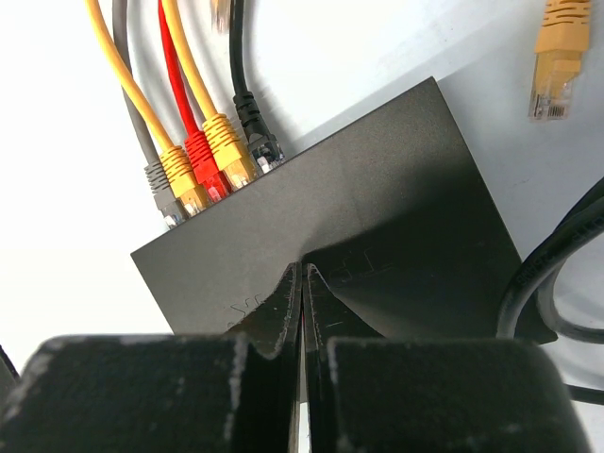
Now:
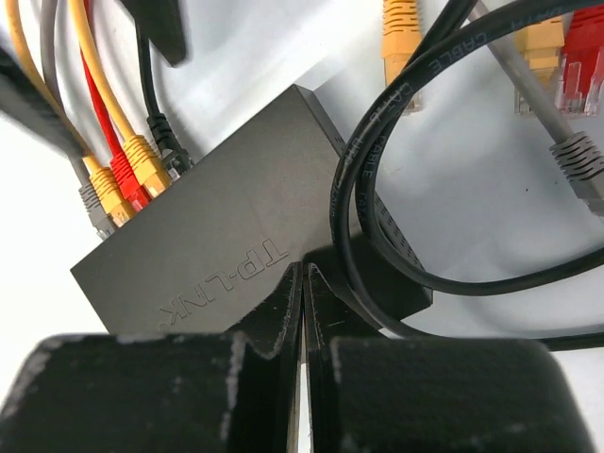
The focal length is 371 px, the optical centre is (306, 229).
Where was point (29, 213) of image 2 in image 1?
[83, 184]
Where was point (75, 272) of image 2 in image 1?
[136, 257]
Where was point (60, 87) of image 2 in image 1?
[130, 49]
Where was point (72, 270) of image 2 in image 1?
[132, 255]
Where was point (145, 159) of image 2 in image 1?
[229, 142]
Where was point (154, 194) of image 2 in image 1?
[235, 183]
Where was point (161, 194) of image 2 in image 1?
[244, 187]
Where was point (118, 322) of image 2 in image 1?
[182, 316]
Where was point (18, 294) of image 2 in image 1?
[65, 267]
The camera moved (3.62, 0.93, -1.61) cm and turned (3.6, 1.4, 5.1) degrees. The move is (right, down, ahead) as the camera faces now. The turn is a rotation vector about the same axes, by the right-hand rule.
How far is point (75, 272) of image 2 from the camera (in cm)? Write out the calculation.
In image 1: (136, 257)
Lens distortion: small
With the camera's turn undone = (136, 257) rotated by (-3.6, -1.4, -5.1) degrees = (128, 297)
Parallax in x = 128 - 75 = 53 px
Pixels from centre = 128 - 306 = -178 px
Depth = (focal length · move right - pixels from centre · move ahead) / parallax = (371 · 3.62 - (-178) · (-1.61)) / 53 = (1343.02 - 286.58) / 53 = 1056.44 / 53 = 19.9 cm
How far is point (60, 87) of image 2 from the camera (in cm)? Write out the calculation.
In image 1: (130, 49)
Lens distortion: small
With the camera's turn undone = (130, 49) rotated by (-3.6, -1.4, -5.1) degrees = (110, 91)
Parallax in x = 110 - 60 = 50 px
Pixels from centre = 110 - 306 = -196 px
Depth = (focal length · move right - pixels from centre · move ahead) / parallax = (371 · 3.62 - (-196) · (-1.61)) / 50 = (1343.02 - 315.56) / 50 = 1027.46 / 50 = 20.5 cm
